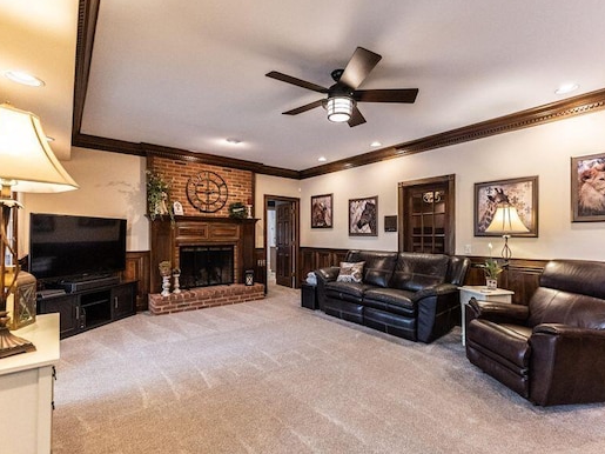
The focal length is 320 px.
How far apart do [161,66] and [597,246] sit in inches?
182

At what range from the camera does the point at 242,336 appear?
3.82m

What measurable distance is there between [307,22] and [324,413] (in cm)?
269

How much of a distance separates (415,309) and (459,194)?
1.89 m

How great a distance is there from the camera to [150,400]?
241cm

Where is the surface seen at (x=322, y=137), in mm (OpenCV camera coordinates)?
(310, -1338, 4812)

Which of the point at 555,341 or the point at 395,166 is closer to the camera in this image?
the point at 555,341

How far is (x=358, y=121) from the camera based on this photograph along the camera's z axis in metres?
3.18

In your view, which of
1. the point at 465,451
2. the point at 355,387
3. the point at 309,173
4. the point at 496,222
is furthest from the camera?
the point at 309,173

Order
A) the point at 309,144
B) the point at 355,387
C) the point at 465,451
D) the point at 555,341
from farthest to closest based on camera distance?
1. the point at 309,144
2. the point at 355,387
3. the point at 555,341
4. the point at 465,451

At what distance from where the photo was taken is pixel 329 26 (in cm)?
225

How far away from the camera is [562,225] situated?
347 cm

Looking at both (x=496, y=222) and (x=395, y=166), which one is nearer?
(x=496, y=222)

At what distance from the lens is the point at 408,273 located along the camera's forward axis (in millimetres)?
4541

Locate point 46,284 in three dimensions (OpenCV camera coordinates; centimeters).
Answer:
(-330, 74, 430)

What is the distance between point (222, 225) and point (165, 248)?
1.08 metres

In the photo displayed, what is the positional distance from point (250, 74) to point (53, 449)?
119 inches

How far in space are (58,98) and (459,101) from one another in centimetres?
394

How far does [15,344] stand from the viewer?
1319 millimetres

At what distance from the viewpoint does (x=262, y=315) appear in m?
4.80

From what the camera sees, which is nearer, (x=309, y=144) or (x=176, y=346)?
(x=176, y=346)

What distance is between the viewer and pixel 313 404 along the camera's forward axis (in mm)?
2310

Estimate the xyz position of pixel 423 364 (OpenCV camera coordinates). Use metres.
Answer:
(1.17, 1.33, 2.99)
